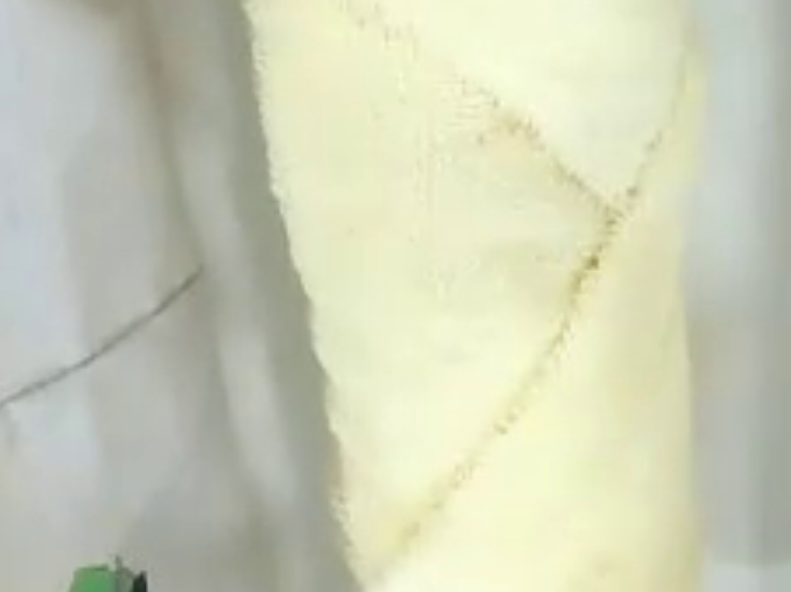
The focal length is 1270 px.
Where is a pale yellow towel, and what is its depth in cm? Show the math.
Position in the image: (477, 180)
Endpoints: (282, 210), (687, 184)
Span in pixels = sqrt((687 - 282)^2 + (210 - 184)^2) = 406 px
True span ≈ 7.0 cm
Depth = focal length * true span / span in pixels = 1270 * 7.0 / 406 = 21.9 cm
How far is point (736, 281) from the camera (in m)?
0.284
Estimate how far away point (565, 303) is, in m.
0.214
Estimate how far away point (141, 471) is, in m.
0.268
